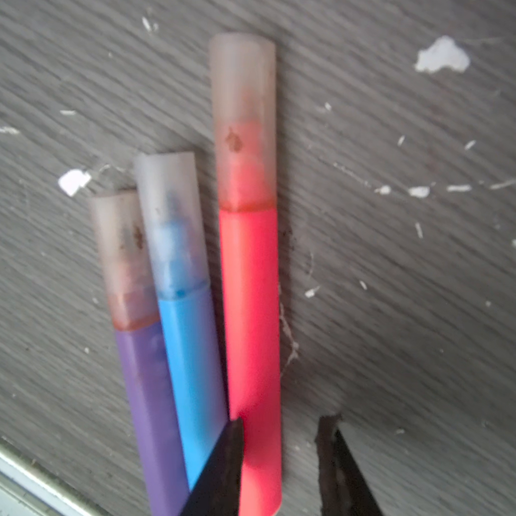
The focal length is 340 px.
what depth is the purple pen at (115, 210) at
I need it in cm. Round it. Its depth is about 9 centimetres.
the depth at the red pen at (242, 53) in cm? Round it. It's roughly 7 centimetres from the lens.
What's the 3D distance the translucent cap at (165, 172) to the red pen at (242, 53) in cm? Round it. Straight line: 3 centimetres.
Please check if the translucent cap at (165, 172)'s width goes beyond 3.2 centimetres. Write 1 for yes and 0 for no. 0
